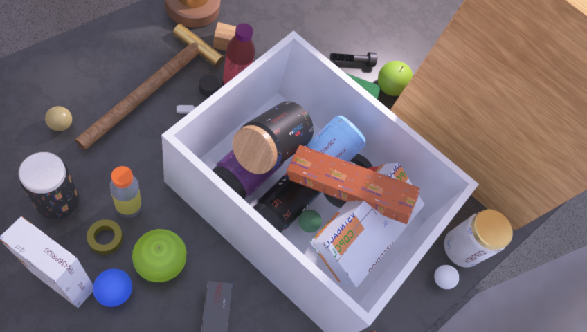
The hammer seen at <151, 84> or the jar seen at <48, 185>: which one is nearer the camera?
the jar
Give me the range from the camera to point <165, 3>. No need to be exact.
107 centimetres
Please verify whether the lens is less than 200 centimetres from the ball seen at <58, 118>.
yes
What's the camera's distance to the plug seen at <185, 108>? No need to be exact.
99 centimetres
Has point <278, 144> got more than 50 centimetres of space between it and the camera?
yes
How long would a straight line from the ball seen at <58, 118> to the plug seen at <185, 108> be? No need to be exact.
22 centimetres
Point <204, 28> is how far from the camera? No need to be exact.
109 centimetres
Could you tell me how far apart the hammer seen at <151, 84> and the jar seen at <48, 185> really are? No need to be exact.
29 centimetres
